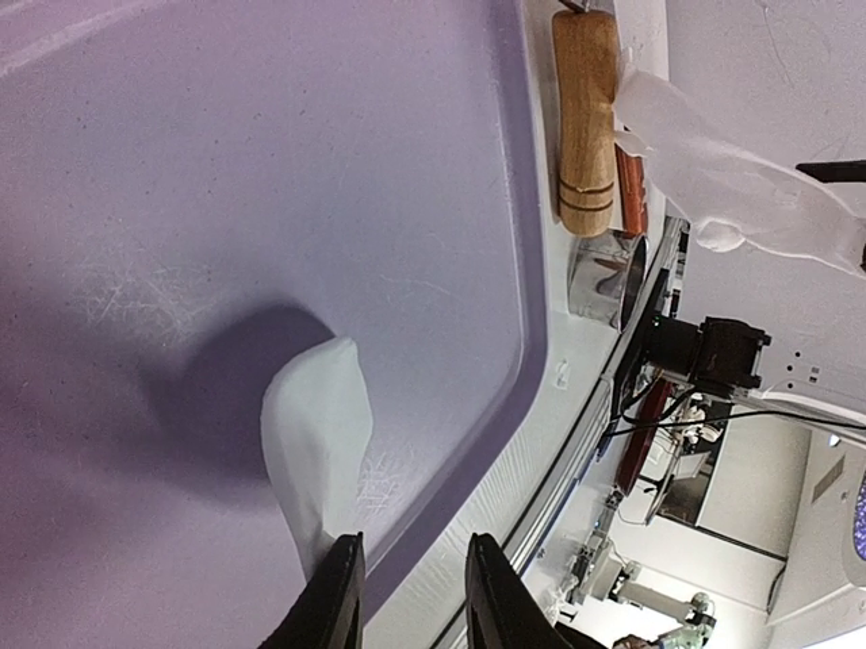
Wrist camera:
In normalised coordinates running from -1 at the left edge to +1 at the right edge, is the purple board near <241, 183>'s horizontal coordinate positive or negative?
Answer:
negative
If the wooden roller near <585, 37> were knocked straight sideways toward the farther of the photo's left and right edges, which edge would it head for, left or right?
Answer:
left
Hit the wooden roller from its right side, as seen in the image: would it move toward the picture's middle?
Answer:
yes
